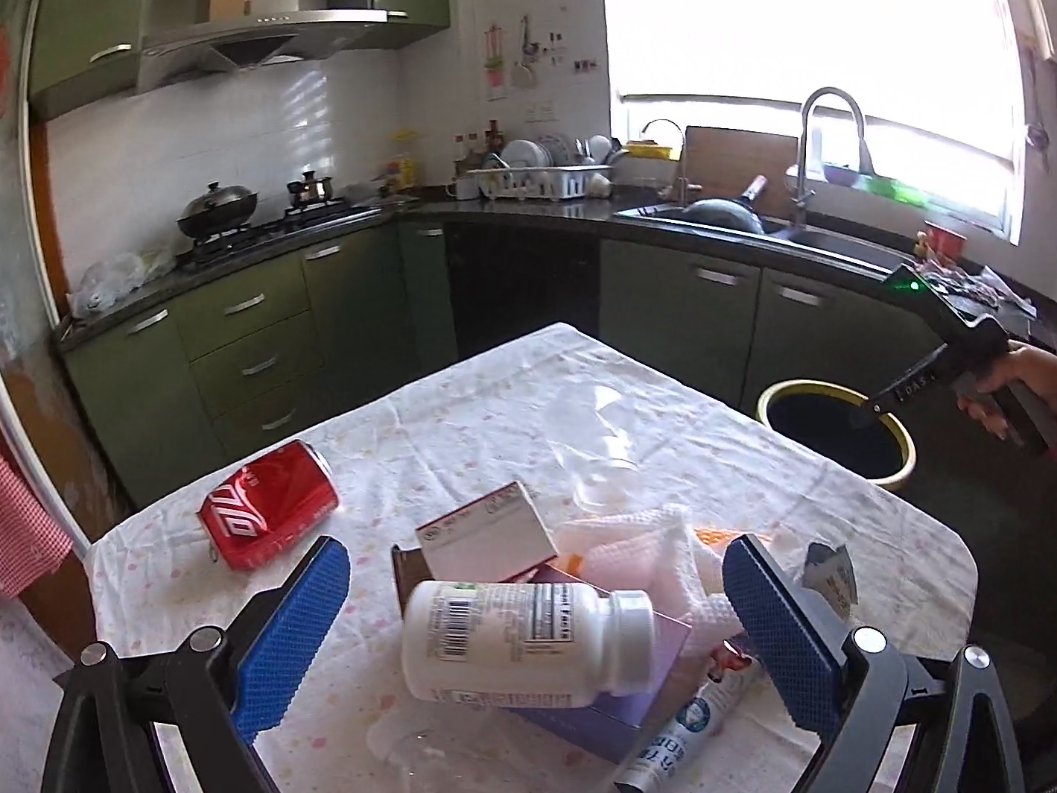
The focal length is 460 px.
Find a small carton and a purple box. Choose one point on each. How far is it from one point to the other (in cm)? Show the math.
Small carton: at (489, 545), depth ≈ 18.9 cm
Purple box: at (608, 724), depth ≈ 15.2 cm
Gap across the image ≈ 8.4 cm
Depth gap = 18.9 - 15.2 = 3.7 cm
Straight-line distance = √(gap across the image² + depth gap²) = √(8.4² + 3.7²) = 9.2 cm
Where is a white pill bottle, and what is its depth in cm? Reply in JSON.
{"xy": [527, 645], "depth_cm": 13.4}
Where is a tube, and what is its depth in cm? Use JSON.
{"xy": [683, 738], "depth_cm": 16.8}
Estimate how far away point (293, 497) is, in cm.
31.1
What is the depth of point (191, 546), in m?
0.30
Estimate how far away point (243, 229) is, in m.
1.33
